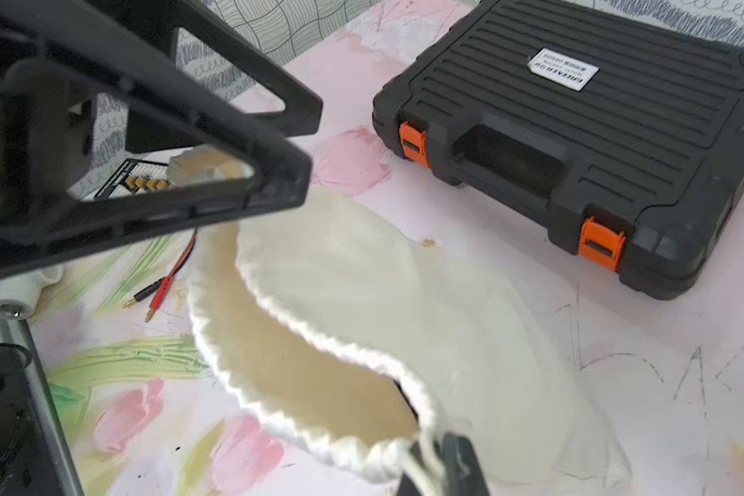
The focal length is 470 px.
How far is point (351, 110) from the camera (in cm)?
65.2
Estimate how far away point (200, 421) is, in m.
0.419
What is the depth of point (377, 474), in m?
0.101
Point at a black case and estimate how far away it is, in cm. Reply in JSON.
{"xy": [625, 163], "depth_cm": 42.4}
